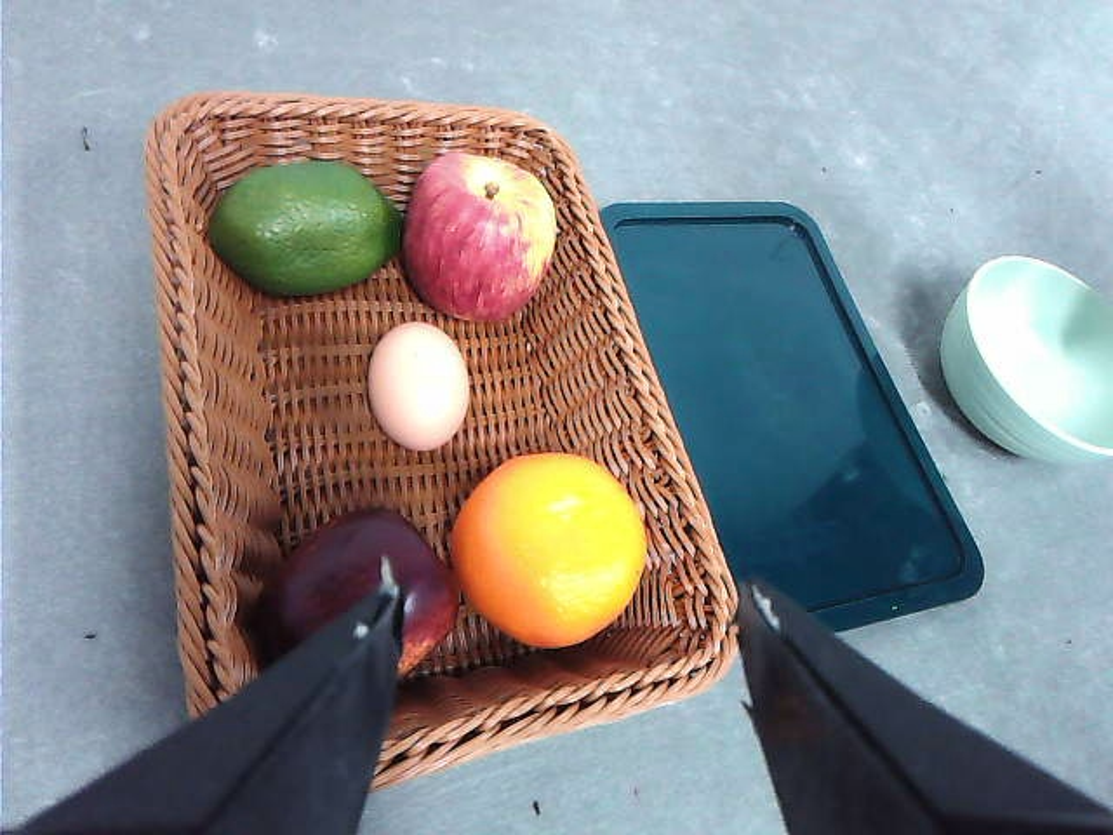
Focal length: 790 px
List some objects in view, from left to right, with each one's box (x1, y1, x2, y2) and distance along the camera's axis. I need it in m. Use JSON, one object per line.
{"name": "brown wicker basket", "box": [146, 92, 736, 785], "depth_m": 0.346}
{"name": "green avocado", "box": [209, 160, 402, 296], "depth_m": 0.341}
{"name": "red apple", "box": [257, 510, 459, 675], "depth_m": 0.268}
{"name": "pink egg", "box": [369, 322, 470, 451], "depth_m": 0.336}
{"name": "red apple", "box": [403, 153, 556, 320], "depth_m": 0.347}
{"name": "orange fruit", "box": [450, 454, 647, 647], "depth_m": 0.293}
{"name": "dark blue tray", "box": [603, 204, 983, 628], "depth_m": 0.434}
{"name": "light green bowl", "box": [941, 256, 1113, 463], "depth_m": 0.551}

